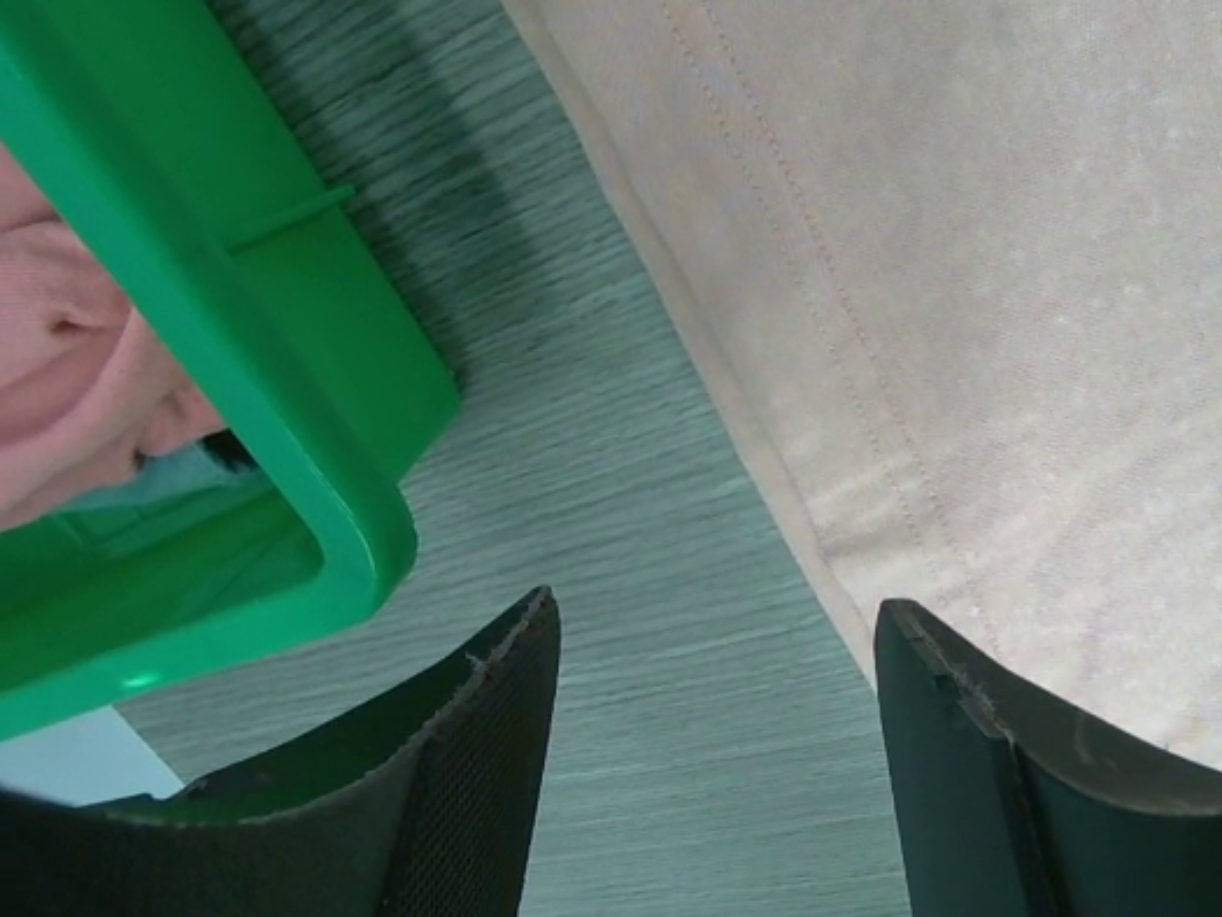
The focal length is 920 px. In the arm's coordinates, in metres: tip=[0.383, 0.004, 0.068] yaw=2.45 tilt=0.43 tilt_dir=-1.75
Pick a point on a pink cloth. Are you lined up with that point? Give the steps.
Pink cloth: at (94, 392)
Going straight down, the gripper lands at: (780, 463)
Offset right in the image ≈ -0.124 m
Offset up in the image ≈ 0.022 m
Image right, in the arm's axes = (cos(yaw), sin(yaw)) = (cos(2.45), sin(2.45)) = (-0.770, 0.638)
Image up, in the arm's axes = (-sin(yaw), cos(yaw)) = (-0.638, -0.770)
Move = offset right × image right + offset up × image up = -0.124 × (-0.770, 0.638) + 0.022 × (-0.638, -0.770) = (0.081, -0.096) m
Goal = tip + move = (0.383, 0.004) + (0.081, -0.096) = (0.464, -0.092) m
Distance to move = √(0.081² + (-0.096)²) = 0.126 m
Lined up (within 0.02 m)? 0.126 ≥ 0.02, so no
